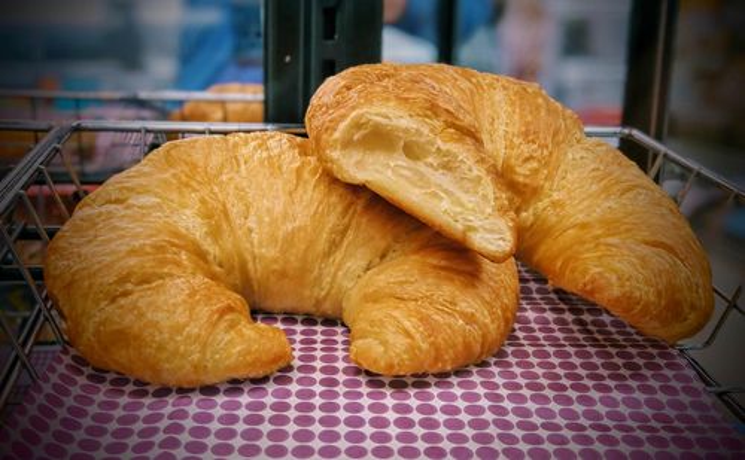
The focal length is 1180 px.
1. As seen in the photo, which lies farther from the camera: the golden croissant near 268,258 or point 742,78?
golden croissant near 268,258
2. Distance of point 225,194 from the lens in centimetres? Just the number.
40.7
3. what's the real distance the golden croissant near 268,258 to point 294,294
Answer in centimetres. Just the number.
1.6
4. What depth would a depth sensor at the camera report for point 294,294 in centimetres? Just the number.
41.0
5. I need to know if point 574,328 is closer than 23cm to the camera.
no
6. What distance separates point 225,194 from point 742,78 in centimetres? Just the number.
17.5
